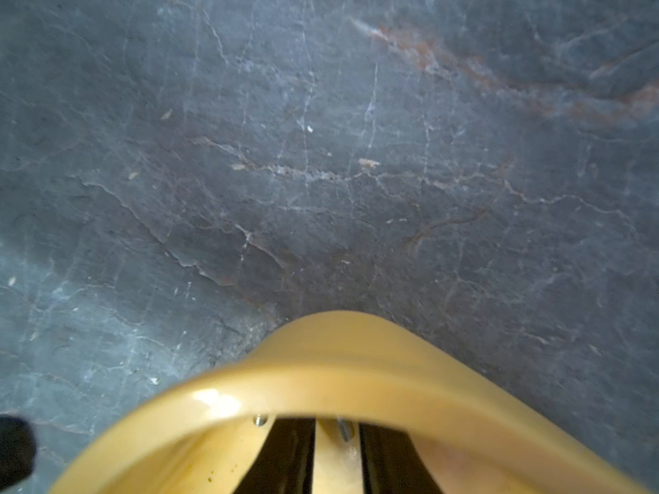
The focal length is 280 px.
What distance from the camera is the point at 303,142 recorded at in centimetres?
9.8

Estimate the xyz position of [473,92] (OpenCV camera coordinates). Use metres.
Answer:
(0.049, -0.049, 0.091)

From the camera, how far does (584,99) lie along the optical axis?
87 millimetres

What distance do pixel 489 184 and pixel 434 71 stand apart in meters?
0.040

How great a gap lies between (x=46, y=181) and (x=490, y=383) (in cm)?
18.1

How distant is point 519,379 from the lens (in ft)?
0.311

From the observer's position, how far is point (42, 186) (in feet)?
0.365

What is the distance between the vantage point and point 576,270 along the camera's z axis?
9.1 centimetres

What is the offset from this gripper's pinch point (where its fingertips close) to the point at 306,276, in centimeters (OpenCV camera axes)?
(-1.2, -3.8, 0.5)

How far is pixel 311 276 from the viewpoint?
10.1 centimetres

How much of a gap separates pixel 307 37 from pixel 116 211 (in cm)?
9.4

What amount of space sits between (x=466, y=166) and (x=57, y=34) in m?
0.160

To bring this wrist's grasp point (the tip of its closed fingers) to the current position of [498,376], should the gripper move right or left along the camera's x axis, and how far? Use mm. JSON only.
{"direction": "right", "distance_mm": 55}

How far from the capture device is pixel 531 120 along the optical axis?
0.089 metres

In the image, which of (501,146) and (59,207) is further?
(59,207)

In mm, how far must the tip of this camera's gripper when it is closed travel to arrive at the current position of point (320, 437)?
18

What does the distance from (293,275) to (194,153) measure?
0.056m

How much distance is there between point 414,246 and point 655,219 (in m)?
0.078

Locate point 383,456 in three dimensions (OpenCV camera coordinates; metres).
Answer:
(0.013, 0.046, 0.066)

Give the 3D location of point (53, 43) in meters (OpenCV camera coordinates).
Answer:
(-0.106, -0.073, 0.107)

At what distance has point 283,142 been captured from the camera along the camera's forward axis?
0.325ft

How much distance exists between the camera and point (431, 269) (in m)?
0.096

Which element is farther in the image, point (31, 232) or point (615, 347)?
point (31, 232)

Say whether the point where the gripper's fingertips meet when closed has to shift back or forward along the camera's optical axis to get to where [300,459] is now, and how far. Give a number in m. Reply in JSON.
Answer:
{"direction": "back", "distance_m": 0.026}
